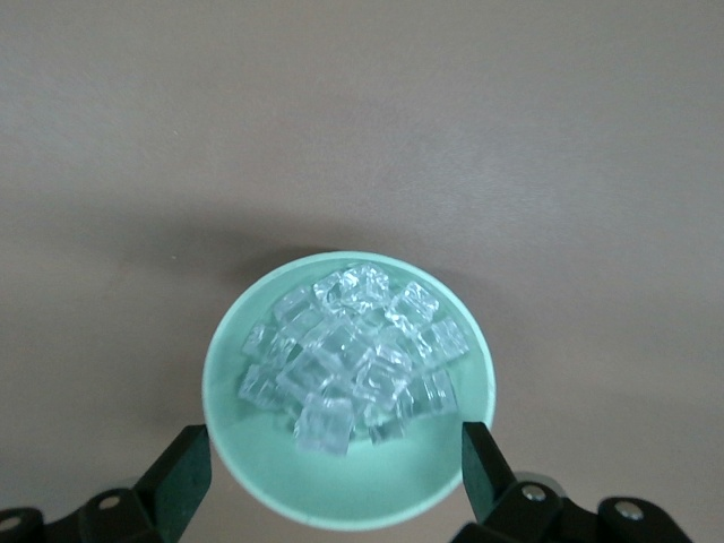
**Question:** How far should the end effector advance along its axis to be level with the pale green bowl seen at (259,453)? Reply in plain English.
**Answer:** Around 50 millimetres forward.

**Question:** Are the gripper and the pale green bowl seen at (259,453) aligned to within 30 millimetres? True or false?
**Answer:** false

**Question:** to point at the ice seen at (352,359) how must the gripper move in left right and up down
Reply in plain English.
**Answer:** Correction is 5 millimetres right and 10 millimetres up.

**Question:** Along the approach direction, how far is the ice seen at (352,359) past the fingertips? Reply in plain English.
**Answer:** 58 millimetres ahead.

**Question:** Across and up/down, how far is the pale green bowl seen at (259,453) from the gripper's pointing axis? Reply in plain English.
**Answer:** The gripper should go 41 millimetres left and 36 millimetres down.

